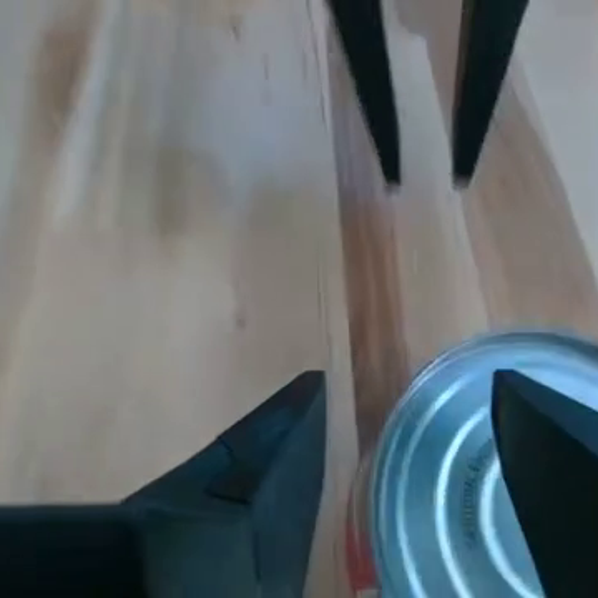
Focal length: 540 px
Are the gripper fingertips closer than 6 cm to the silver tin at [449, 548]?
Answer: Yes
